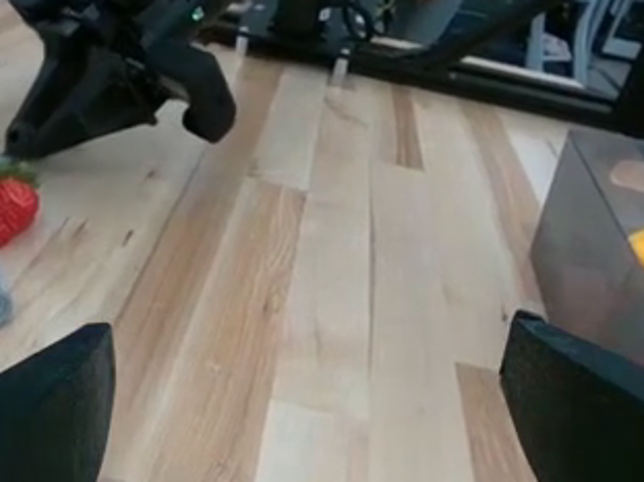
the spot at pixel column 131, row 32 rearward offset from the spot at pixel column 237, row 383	3.6 inches
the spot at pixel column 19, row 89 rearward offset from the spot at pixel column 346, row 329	6.1 inches
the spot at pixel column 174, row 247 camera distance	14.9 inches
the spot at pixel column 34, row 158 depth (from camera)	15.7 inches
